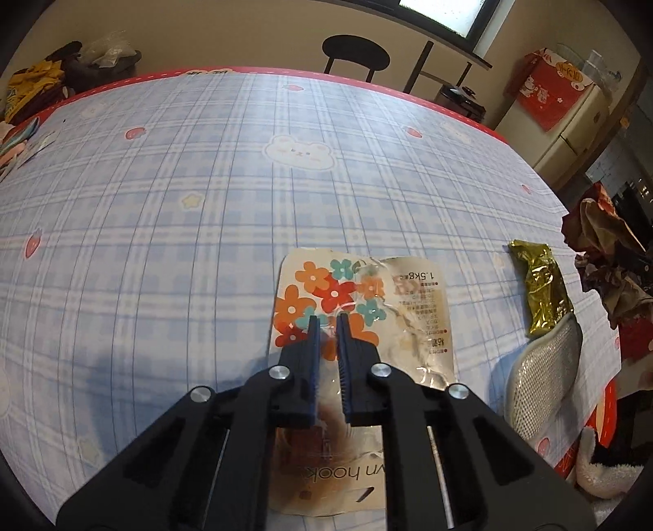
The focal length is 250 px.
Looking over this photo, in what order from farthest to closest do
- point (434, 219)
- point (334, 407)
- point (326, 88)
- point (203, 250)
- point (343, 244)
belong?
point (326, 88)
point (434, 219)
point (343, 244)
point (203, 250)
point (334, 407)

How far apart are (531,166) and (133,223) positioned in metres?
1.88

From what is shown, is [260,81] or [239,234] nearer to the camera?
[239,234]

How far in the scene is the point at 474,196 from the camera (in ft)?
0.87

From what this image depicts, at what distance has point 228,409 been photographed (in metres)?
0.06

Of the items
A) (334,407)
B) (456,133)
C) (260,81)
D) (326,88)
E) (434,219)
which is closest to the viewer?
(334,407)

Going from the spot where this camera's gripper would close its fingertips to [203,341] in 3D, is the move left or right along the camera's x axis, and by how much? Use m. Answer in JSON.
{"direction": "left", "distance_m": 0.067}

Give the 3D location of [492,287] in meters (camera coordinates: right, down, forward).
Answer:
(0.153, 0.024, 0.195)

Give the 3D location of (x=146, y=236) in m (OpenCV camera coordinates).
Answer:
(-0.124, -0.017, 0.140)

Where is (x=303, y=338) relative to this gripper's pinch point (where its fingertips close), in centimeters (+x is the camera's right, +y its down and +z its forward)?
(-1.3, 0.8, 0.4)

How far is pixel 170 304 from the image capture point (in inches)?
4.91

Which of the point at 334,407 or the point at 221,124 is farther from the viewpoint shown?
the point at 221,124

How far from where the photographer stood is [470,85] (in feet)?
3.72

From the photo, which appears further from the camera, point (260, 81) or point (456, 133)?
point (456, 133)

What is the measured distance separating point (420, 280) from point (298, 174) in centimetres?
12.9

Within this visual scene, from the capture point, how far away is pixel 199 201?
16.4cm

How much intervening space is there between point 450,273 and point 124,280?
0.788ft

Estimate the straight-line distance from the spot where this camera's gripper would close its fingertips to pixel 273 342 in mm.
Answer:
30

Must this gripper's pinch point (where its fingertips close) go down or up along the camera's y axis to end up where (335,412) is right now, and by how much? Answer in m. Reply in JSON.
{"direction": "down", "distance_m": 0.032}

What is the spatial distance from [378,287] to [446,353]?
5.7cm

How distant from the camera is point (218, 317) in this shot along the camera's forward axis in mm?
129

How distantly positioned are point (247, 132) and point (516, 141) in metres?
1.83

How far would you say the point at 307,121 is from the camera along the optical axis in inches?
9.91

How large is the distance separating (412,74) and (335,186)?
4.539ft

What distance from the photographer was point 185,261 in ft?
0.46

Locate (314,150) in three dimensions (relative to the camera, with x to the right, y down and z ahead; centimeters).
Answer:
(-1.2, -10.7, 22.4)

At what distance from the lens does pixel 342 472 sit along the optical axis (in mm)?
81
